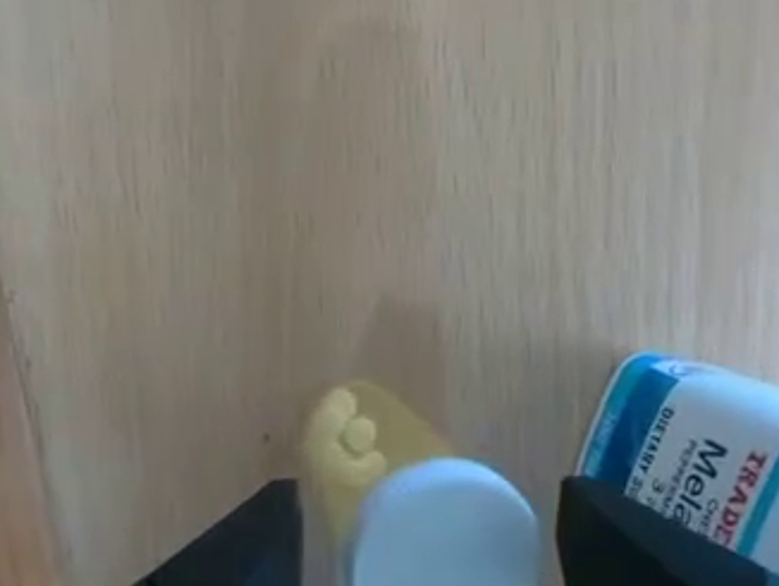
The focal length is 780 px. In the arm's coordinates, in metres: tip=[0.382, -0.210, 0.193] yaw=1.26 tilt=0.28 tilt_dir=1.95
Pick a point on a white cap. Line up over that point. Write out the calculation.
White cap: at (424, 553)
Going straight down, the gripper lands at: (441, 508)
Offset right in the picture ≈ -0.005 m
Offset up in the picture ≈ -0.002 m
Picture right, in the arm's axes = (cos(yaw), sin(yaw)) = (cos(1.26), sin(1.26)) = (0.306, 0.952)
Picture up, in the arm's axes = (-sin(yaw), cos(yaw)) = (-0.952, 0.306)
Move = offset right × picture right + offset up × picture up = -0.005 × (0.306, 0.952) + (-0.002) × (-0.952, 0.306) = (0.000, -0.005) m
New position = tip + move = (0.382, -0.210) + (0.000, -0.005) = (0.382, -0.215) m
Length of the move = √(0.000² + (-0.005)²) = 0.005 m
Lined up before the move (within 0.02 m)? 0.005 < 0.02, so yes
